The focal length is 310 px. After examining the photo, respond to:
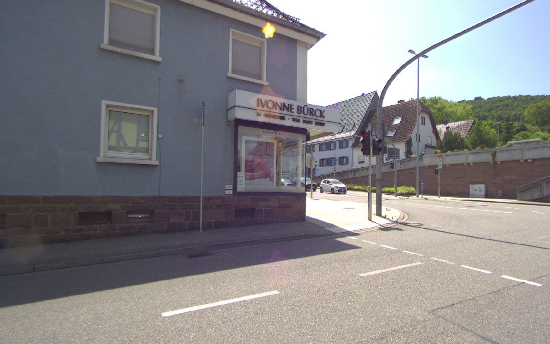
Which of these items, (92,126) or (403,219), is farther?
(403,219)

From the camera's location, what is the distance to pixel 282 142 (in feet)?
36.4

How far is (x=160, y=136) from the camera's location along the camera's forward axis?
8481 millimetres

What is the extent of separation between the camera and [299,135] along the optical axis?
10.9 metres

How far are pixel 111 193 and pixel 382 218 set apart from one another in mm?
8991

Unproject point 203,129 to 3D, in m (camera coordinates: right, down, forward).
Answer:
(-2.10, -1.20, 9.11)

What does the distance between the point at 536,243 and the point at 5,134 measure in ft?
40.1

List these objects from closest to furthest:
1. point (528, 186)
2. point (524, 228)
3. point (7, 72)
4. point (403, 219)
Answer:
point (7, 72), point (524, 228), point (403, 219), point (528, 186)

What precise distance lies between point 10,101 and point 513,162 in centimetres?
3609

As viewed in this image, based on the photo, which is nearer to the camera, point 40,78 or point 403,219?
point 40,78

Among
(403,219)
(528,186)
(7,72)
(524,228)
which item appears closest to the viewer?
(7,72)

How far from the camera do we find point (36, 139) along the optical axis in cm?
712

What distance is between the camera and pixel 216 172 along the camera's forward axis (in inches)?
364

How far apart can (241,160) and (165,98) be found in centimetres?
297

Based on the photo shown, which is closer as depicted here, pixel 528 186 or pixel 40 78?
pixel 40 78

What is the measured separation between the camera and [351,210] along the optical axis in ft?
43.3

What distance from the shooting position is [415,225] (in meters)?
9.81

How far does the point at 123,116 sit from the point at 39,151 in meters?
1.99

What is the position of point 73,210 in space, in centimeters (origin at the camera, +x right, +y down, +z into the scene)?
(-475, 87, 740)

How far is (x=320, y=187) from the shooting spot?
3446cm

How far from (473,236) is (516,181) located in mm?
27204

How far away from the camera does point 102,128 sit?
7.91 m

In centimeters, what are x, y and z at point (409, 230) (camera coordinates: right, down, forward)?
(398, 165, 894)
